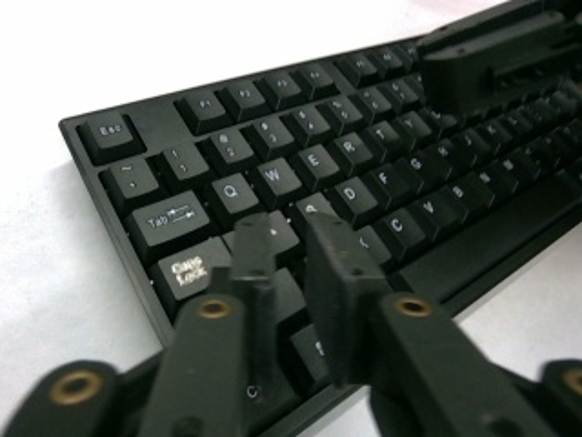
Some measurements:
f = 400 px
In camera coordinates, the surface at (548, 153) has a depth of 20.2 centimetres.
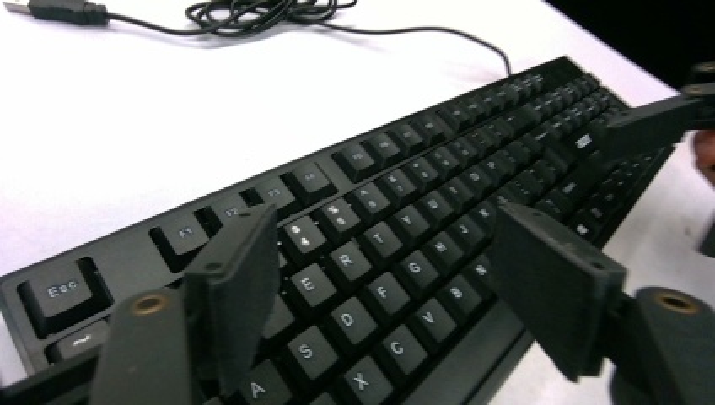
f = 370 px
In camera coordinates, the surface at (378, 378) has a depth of 12.5 centimetres.
